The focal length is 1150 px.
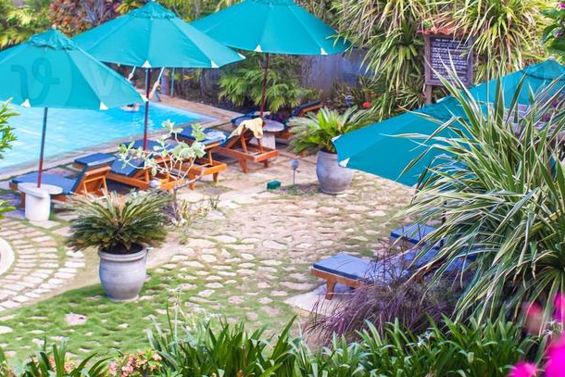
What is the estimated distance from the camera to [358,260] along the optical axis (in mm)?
11623

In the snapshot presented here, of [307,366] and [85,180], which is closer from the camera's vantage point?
[307,366]

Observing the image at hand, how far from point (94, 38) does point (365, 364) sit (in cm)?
849

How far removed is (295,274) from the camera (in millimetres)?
12329

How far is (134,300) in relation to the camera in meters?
11.6

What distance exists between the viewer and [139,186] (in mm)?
14649

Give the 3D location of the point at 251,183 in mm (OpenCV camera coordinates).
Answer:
(-423, -69, 15906)

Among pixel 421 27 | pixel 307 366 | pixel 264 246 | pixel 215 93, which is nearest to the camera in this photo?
pixel 307 366

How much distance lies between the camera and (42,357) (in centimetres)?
766

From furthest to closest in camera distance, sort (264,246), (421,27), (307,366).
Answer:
(421,27)
(264,246)
(307,366)

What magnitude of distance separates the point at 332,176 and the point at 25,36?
30.5 ft

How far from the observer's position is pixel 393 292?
9609 millimetres

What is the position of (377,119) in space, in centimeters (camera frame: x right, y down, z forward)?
(138, -100, 1664)

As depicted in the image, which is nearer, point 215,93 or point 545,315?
point 545,315

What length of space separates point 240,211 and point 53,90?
2.83 meters

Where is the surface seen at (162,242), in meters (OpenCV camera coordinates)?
(-1.23, 0.54, 11.95)

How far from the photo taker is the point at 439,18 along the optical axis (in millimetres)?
15442

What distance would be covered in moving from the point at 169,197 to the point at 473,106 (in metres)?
3.93

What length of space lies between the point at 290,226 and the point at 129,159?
226 centimetres

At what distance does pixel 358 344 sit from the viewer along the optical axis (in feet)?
28.8

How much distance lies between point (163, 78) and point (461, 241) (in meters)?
12.8

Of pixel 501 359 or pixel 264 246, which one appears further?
pixel 264 246

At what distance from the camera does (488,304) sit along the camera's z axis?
28.9 feet
